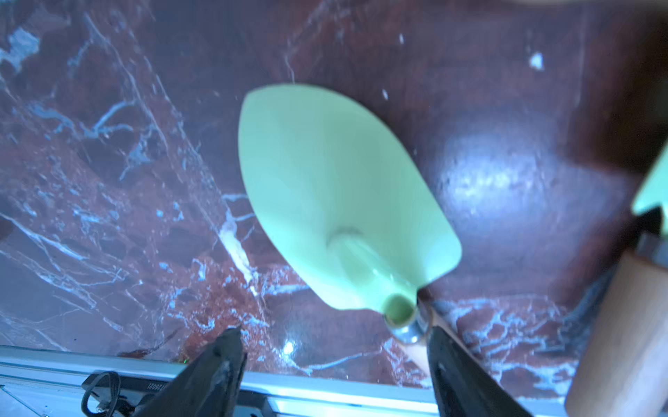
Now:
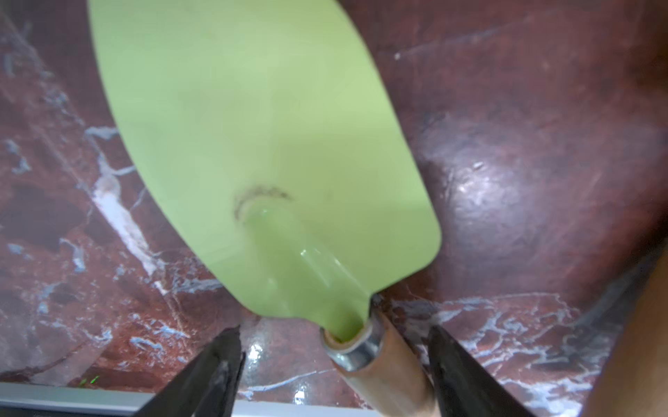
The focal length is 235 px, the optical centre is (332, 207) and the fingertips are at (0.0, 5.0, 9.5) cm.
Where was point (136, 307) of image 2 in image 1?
[234, 304]
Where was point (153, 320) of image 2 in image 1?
[245, 314]
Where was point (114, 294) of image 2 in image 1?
[221, 295]
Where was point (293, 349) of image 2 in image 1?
[344, 336]
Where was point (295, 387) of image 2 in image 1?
[345, 366]
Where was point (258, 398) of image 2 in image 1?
[316, 375]
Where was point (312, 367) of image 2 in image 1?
[359, 350]
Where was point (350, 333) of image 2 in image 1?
[404, 317]
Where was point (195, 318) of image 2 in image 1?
[275, 313]
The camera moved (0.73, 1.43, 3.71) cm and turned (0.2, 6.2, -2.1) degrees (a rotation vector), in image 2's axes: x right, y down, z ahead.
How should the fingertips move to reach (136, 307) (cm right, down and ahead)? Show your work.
Same point in image 1: (234, 304)
Lens distortion: small
With the camera's turn undone = (234, 304) rotated by (-0.2, -6.2, 2.1) degrees = (199, 306)
Parallax in x = 199 - 136 = 63 px
Pixels from centre = 199 - 332 = -133 px
Depth = (focal length × move right - pixels from centre × move ahead) / parallax = (235 × 0.73 - (-133) × 3.71) / 63 = (171.55 - (-493.43)) / 63 = 664.98 / 63 = 10.6 cm
Right of the camera ≈ -8.9 cm
Down from the camera ≈ 4.3 cm
Offset = (right, down, depth) - fingertips = (-8.9, 4.3, 10.6) - (0.0, 5.0, 9.5) = (-8.9, -0.7, 1.1) cm
If I closed now, would that point be between the fingertips? no
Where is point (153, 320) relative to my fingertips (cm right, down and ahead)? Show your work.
Same point in image 1: (245, 314)
Lens distortion: small
With the camera's turn undone = (245, 314) rotated by (-0.2, -6.2, 2.1) degrees = (210, 316)
Parallax in x = 210 - 153 = 57 px
Pixels from centre = 210 - 332 = -122 px
Depth = (focal length × move right - pixels from centre × move ahead) / parallax = (235 × 0.73 - (-122) × 3.71) / 57 = (171.55 - (-452.62)) / 57 = 624.17 / 57 = 11.0 cm
Right of the camera ≈ -8.4 cm
Down from the camera ≈ 5.0 cm
Offset = (right, down, depth) - fingertips = (-8.4, 5.0, 11.0) - (0.0, 5.0, 9.5) = (-8.4, 0.0, 1.5) cm
If I closed now, would that point be between the fingertips? no
